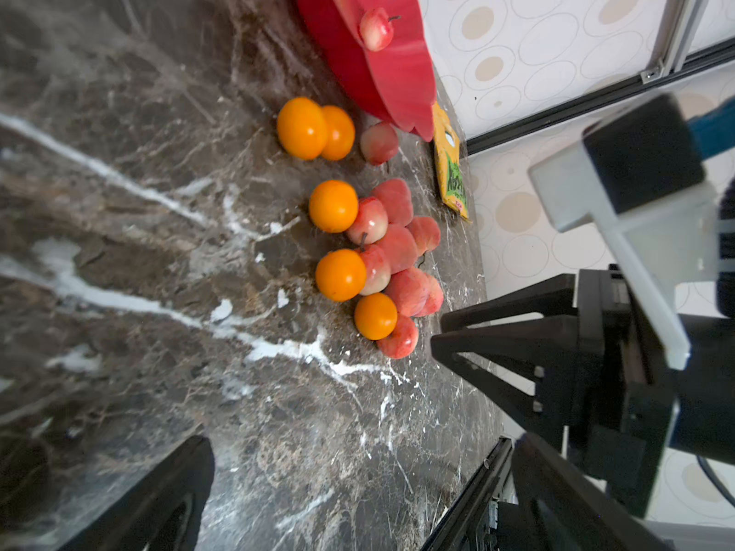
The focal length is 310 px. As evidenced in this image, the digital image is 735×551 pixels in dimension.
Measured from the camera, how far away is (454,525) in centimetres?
34.7

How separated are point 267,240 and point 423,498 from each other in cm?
27.5

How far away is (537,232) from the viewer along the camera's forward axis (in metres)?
0.788

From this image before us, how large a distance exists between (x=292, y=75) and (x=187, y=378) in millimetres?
197

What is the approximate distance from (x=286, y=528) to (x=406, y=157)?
37.3cm

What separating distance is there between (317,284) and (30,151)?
0.132 meters

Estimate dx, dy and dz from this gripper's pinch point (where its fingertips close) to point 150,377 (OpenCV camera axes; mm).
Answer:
(-79, -14, 19)

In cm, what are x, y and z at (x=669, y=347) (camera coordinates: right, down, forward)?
(11.3, 2.5, 11.9)

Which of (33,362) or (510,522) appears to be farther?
(510,522)

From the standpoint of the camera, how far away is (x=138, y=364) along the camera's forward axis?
0.111 meters

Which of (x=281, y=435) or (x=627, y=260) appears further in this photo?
(x=281, y=435)

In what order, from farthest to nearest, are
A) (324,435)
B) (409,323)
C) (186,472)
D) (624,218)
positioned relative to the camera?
(409,323) > (324,435) > (624,218) > (186,472)

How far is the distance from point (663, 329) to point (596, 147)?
0.225ft

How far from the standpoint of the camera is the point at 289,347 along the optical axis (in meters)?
0.176

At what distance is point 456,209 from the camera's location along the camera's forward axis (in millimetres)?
524

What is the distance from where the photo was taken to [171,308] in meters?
0.124

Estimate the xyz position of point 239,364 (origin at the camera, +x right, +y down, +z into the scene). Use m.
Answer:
(-0.062, 0.040, 0.147)

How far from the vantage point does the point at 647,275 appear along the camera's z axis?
0.118m

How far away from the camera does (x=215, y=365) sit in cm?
13.7

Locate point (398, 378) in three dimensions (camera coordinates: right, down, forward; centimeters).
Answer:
(2.8, 9.0, 28.8)

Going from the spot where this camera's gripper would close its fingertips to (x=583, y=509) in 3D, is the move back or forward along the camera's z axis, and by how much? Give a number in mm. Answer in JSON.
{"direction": "back", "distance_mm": 28}

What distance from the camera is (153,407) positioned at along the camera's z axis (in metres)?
0.113

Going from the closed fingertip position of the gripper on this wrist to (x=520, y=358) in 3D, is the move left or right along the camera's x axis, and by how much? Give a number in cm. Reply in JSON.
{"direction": "right", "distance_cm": 7.8}

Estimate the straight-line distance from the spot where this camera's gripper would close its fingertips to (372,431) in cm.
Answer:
15.7

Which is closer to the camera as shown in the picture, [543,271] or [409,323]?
[409,323]

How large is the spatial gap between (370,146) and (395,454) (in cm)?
25.2

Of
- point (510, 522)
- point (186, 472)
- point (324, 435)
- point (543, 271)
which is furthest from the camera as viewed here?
point (543, 271)
